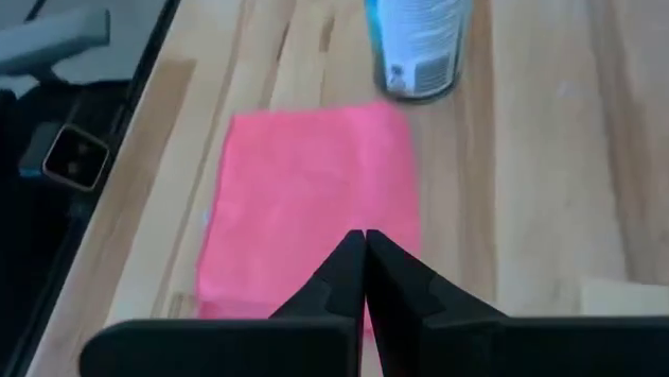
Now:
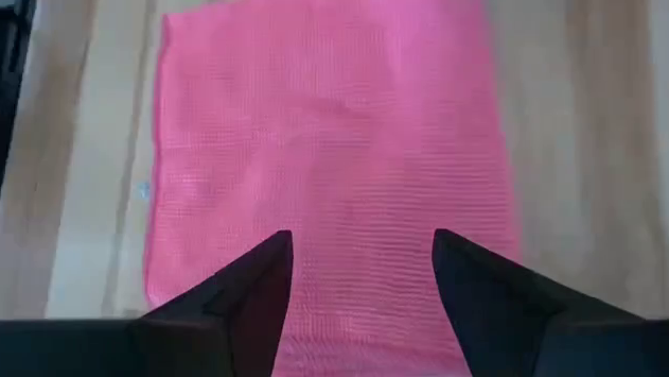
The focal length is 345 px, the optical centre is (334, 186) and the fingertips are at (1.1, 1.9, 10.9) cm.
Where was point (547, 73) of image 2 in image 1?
[445, 173]
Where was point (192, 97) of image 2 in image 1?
[244, 164]
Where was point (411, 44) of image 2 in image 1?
[375, 150]
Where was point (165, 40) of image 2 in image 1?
[231, 129]
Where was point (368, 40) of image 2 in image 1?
[351, 145]
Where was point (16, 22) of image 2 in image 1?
[124, 104]
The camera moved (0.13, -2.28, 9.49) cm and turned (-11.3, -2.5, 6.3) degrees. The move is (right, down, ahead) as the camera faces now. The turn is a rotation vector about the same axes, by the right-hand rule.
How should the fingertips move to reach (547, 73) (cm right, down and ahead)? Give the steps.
In image 1: (445, 173)
Lens distortion: small
Corrected for the turn = (445, 173) rotated by (11.3, 2.5, -6.3) degrees = (460, 89)
Shift in x = 460 - 547 = -87 px
Pixels from centre = 460 - 334 = 126 px
Depth = (focal length * move right - pixels from centre * move ahead) / shift = (345 * 0.13 - 126 * 9.49) / (-87) = (44.85 - 1195.74) / (-87) = -1150.89 / (-87) = 13.2 cm
Right of the camera = (x - centre x) * depth / focal length = (547 - 334) * 13.2 / 345 = 8.1 cm
Down from the camera = (y - centre y) * depth / focal length = (73 - 186) * 13.2 / 345 = -4.3 cm
Offset = (right, down, depth) - fingertips = (8.1, -4.3, 13.2) - (1.1, 1.9, 10.9) = (7.0, -6.2, 2.3) cm
Between the fingers? no
